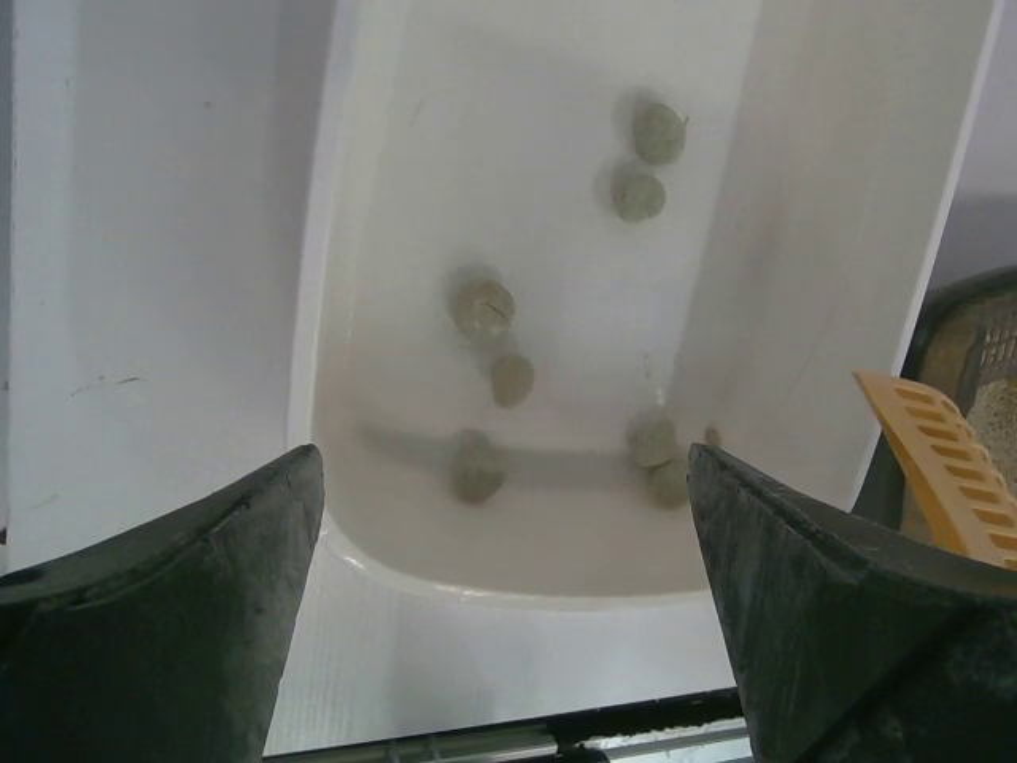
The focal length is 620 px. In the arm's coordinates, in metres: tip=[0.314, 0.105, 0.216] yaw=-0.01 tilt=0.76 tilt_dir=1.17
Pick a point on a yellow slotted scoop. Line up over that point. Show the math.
Yellow slotted scoop: pixel (965, 501)
Where the gripper would land: (384, 353)
Offset right in the image ≈ 0.156 m
Offset up in the image ≈ -0.029 m
Image right, in the arm's axes = (cos(yaw), sin(yaw)) = (cos(-0.01), sin(-0.01)) = (1.000, -0.010)
Image up, in the arm's axes = (-sin(yaw), cos(yaw)) = (0.010, 1.000)
Move = offset right * image right + offset up * image up = 0.156 * (1.000, -0.010) + (-0.029) * (0.010, 1.000) = (0.156, -0.031) m
New position = tip + move = (0.314, 0.105) + (0.156, -0.031) = (0.470, 0.074) m
Distance to move = sqrt(0.156^2 + (-0.031)^2) = 0.159 m
Lined up before moving (within 0.02 m)? 0.159 >= 0.02, so no
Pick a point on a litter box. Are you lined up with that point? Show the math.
Litter box: pixel (474, 131)
Where the gripper would land: (384, 353)
Offset right in the image ≈ 0.053 m
Offset up in the image ≈ 0.118 m
Image right, in the arm's axes = (cos(yaw), sin(yaw)) = (cos(-0.01), sin(-0.01)) = (1.000, -0.010)
Image up, in the arm's axes = (-sin(yaw), cos(yaw)) = (0.010, 1.000)
Move = offset right * image right + offset up * image up = 0.053 * (1.000, -0.010) + 0.118 * (0.010, 1.000) = (0.054, 0.117) m
New position = tip + move = (0.314, 0.105) + (0.054, 0.117) = (0.368, 0.222) m
Distance to move = sqrt(0.054^2 + 0.117^2) = 0.129 m
Lined up (within 0.02 m)? 0.129 >= 0.02, so no
